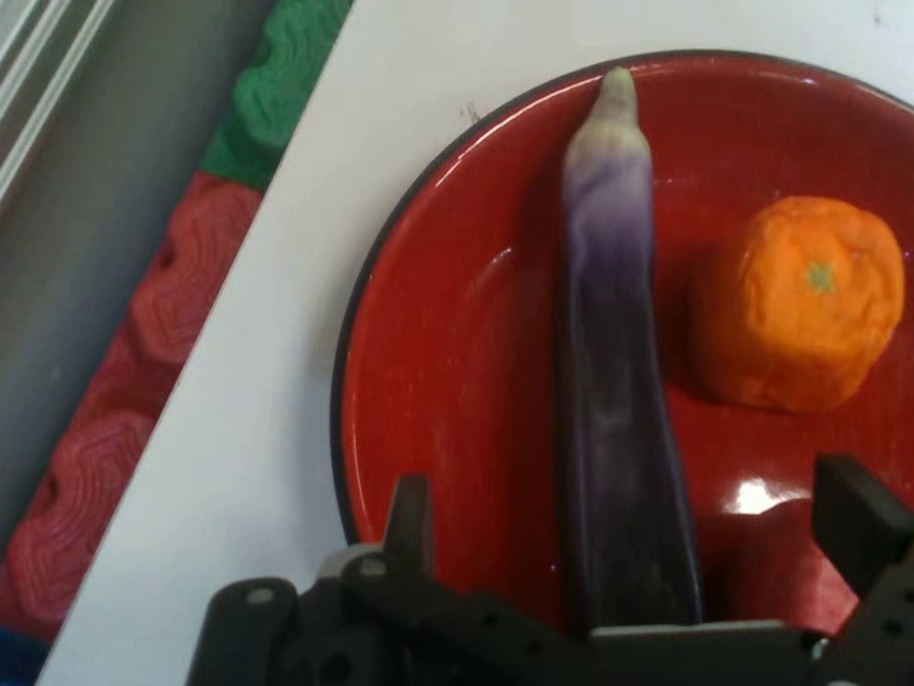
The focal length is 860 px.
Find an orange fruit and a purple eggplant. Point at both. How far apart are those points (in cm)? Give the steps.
Orange fruit: at (801, 303), depth ≈ 25.0 cm
Purple eggplant: at (619, 429), depth ≈ 25.1 cm
Offset in the image plane ≈ 6.4 cm
Depth offset = 25.1 - 25.0 = 0.1 cm
Straight-line distance = √(offset in the image plane² + depth offset²) = √(6.4² + 0.1²) = 6.4 cm
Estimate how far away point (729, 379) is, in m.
0.273
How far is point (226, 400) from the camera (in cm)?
28.6
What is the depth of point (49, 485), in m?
0.482
